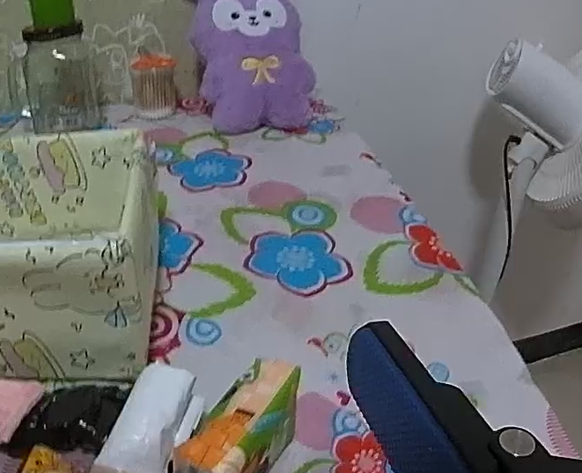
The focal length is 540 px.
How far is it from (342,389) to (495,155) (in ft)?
2.399

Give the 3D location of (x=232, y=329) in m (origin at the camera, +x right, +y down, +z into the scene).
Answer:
(-0.036, 0.060, 0.347)

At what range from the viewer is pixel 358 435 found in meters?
0.281

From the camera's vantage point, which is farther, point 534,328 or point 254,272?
point 534,328

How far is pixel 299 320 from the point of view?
0.358m

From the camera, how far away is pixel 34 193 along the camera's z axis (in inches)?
14.66

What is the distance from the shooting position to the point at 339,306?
370mm

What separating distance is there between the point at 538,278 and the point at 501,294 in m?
0.101

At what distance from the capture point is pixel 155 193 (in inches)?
14.87

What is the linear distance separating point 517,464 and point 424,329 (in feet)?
0.927

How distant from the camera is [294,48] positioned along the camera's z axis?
2.068 ft

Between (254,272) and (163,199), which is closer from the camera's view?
(254,272)

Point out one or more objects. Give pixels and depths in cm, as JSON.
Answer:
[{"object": "white tissue pack", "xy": [144, 452], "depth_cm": 21.9}, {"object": "white floor fan", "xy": [576, 126], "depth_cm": 68.2}, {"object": "orange tissue pack", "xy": [241, 443], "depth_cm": 21.3}]

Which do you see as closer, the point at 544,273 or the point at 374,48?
the point at 374,48

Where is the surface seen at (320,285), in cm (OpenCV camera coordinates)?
(2.2, 3.5, 39.0)

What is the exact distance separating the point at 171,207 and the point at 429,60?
1.700 ft

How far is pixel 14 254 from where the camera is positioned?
23.8 centimetres

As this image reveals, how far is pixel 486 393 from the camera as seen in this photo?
0.306m
